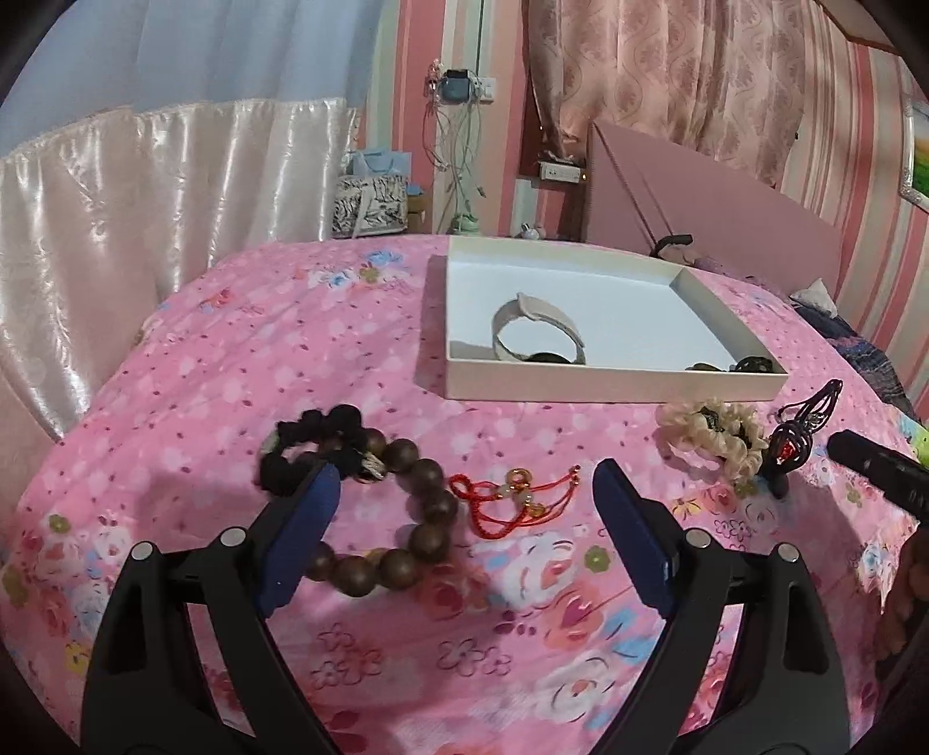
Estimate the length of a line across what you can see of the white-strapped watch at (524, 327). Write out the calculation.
Actual size ≈ 5.5 cm
Edges: (491, 326), (576, 330)
Apparent size = √((576 − 491)² + (330 − 326)²) = 85 px
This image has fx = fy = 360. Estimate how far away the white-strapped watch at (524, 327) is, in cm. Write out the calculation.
Depth = focal length × actual size ÷ apparent size = 360 × 5.5 ÷ 85 = 23.3 cm
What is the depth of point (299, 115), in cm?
47.8
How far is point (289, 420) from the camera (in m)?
0.204
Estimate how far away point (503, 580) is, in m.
0.143
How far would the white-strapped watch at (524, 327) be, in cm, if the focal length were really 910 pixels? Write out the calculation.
Depth = focal length × actual size ÷ apparent size = 910 × 5.5 ÷ 85 = 58.9 cm
